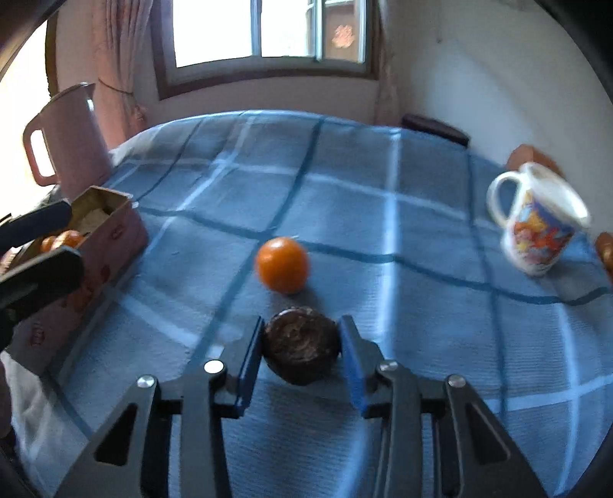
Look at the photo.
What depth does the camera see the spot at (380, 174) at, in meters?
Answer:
0.248 m
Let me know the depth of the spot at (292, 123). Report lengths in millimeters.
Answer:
283 mm
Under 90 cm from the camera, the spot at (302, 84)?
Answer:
no
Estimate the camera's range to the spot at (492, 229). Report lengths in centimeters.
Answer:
20.8 cm
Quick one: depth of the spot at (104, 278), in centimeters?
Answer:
15.6 cm
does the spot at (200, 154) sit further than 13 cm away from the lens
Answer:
yes
